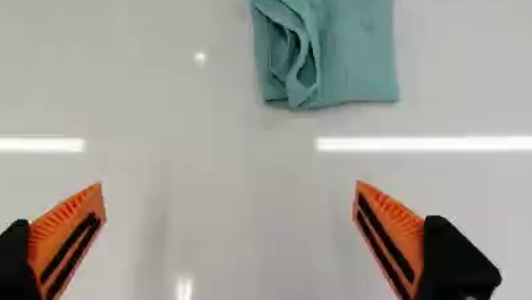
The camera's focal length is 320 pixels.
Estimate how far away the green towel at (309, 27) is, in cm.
37.5
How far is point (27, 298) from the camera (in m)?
0.114
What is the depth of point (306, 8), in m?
0.365
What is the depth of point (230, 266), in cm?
26.4
